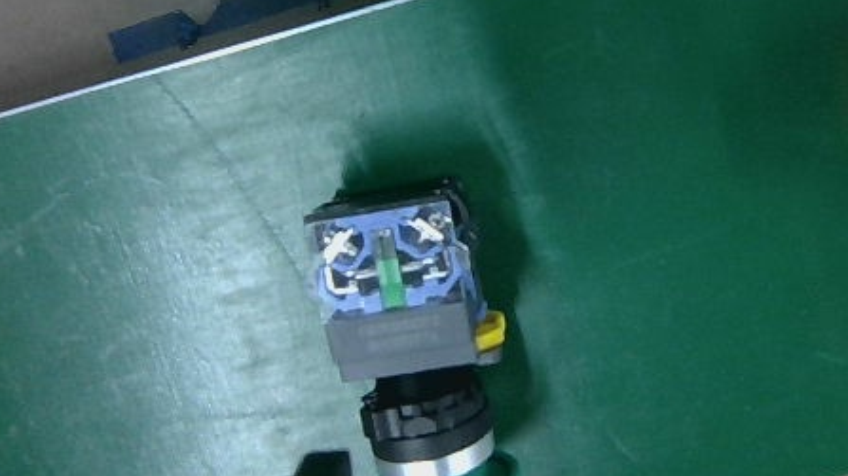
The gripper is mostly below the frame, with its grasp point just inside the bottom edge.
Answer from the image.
To touch the green button at (405, 346), the robot must shift its gripper 4.5 centimeters left, 0.7 centimeters up and 4.2 centimeters forward.
